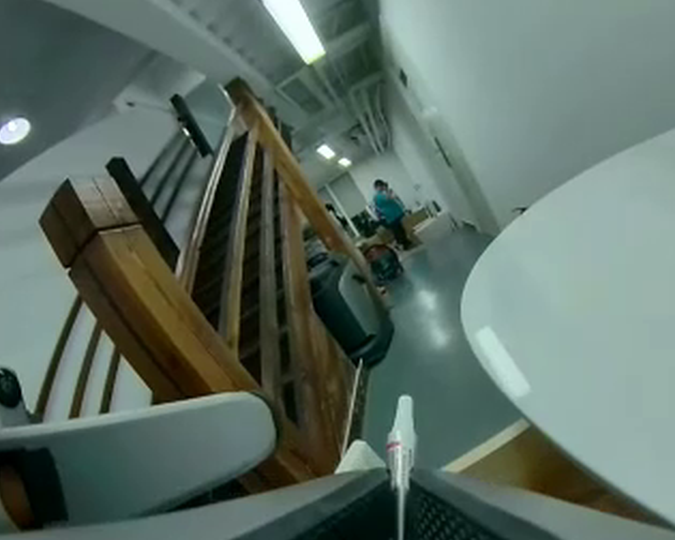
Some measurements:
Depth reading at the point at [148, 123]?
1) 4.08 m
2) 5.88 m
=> 1)
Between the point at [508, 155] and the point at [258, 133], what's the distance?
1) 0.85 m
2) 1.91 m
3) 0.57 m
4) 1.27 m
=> 2)
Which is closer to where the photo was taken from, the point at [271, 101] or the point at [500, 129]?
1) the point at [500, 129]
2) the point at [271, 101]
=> 1)
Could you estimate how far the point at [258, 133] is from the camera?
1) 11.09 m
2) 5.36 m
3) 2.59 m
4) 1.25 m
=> 3)
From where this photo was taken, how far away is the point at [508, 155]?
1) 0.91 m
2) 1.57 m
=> 2)
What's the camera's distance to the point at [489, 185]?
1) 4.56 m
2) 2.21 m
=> 2)
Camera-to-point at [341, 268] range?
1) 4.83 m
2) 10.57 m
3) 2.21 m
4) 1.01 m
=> 3)
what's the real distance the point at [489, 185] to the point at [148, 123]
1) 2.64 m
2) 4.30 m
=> 2)
